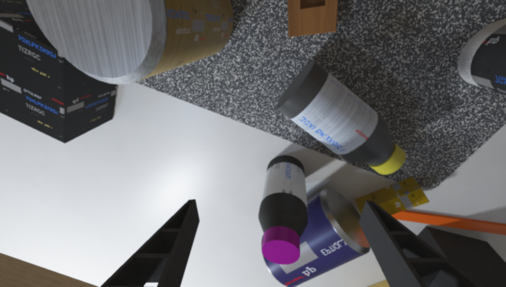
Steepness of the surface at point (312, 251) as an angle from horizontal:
27 deg
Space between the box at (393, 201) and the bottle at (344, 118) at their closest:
46 mm
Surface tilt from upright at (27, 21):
0 deg
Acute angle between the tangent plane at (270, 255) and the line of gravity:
90 deg
